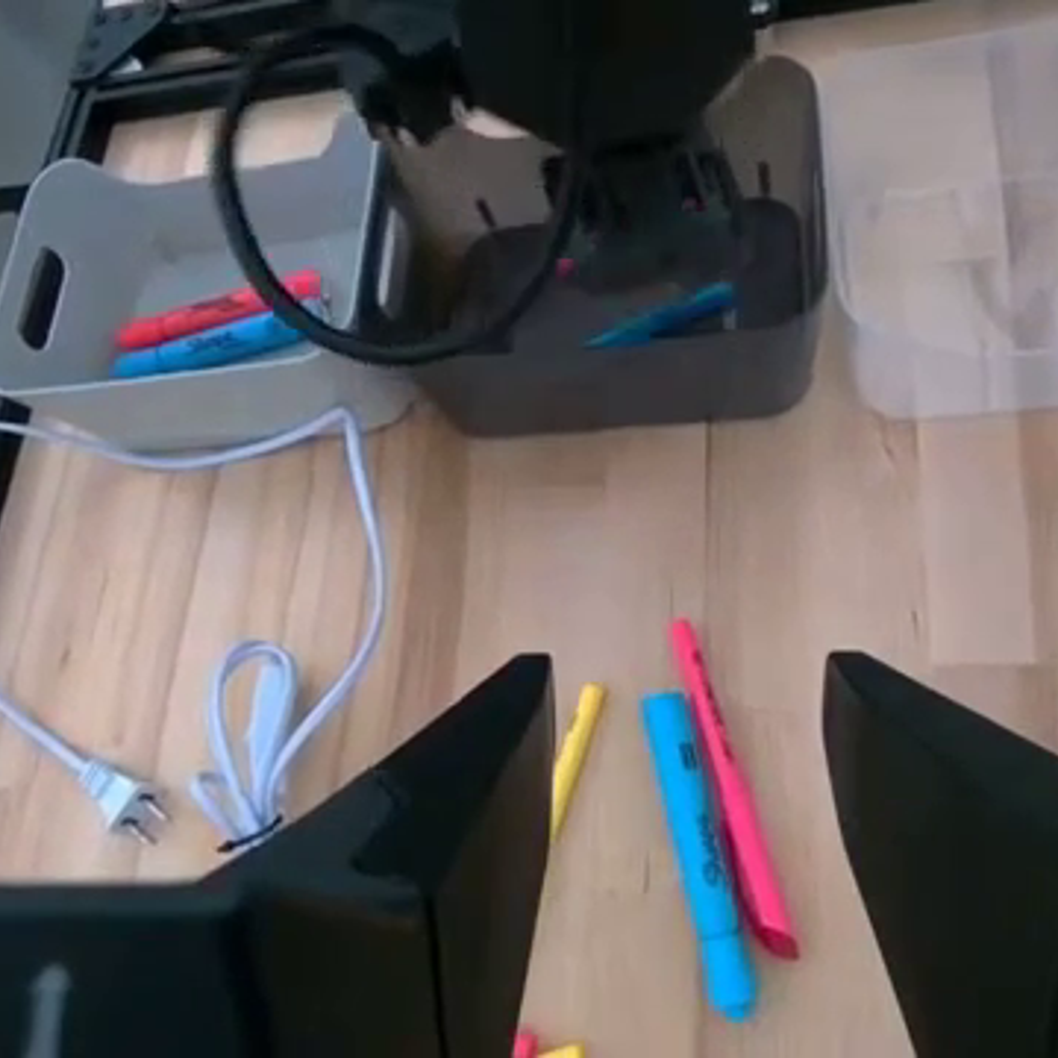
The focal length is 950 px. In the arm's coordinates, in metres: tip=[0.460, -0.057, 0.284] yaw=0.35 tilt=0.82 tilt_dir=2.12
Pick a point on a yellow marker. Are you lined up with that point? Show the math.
Yellow marker: pixel (577, 756)
Where the gripper would land, going straight down: (801, 907)
Error right in the picture ≈ -0.086 m
Error up in the picture ≈ 0.060 m
Picture right, in the arm's axes = (cos(yaw), sin(yaw)) = (cos(0.35), sin(0.35)) = (0.939, 0.343)
Picture up, in the arm's axes = (-sin(yaw), cos(yaw)) = (-0.343, 0.939)
Move = error right × picture right + error up × picture up = -0.086 × (0.939, 0.343) + 0.060 × (-0.343, 0.939) = (-0.101, 0.027) m
New position = tip + move = (0.460, -0.057) + (-0.101, 0.027) = (0.359, -0.030) m
Length of the move = √((-0.101)² + 0.027²) = 0.105 m
Lined up (within 0.02 m)? 0.105 ≥ 0.02, so no
